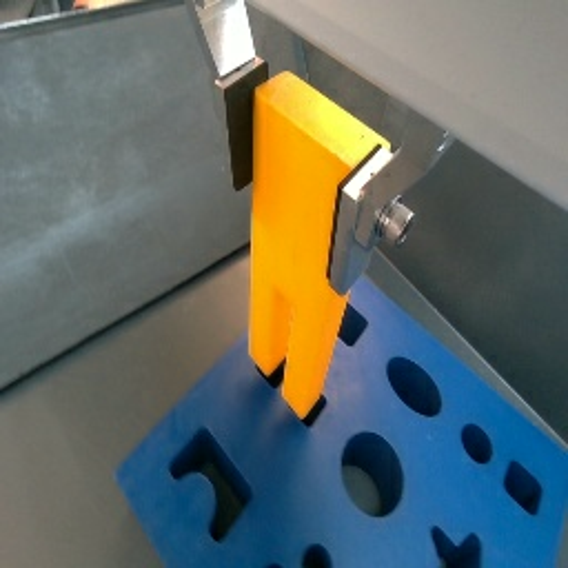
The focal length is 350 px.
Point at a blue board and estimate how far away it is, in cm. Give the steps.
Position in the image: (411, 460)
Edge pixels: (160, 423), (529, 423)
Size in pixels = 529 - 160 = 369 px
Physical size ≈ 27.1 cm
Depth = focal length * physical size / size in pixels = 350 * 27.1 / 369 = 25.7 cm
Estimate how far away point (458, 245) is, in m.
0.346
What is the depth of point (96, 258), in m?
0.319
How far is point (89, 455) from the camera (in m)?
0.270
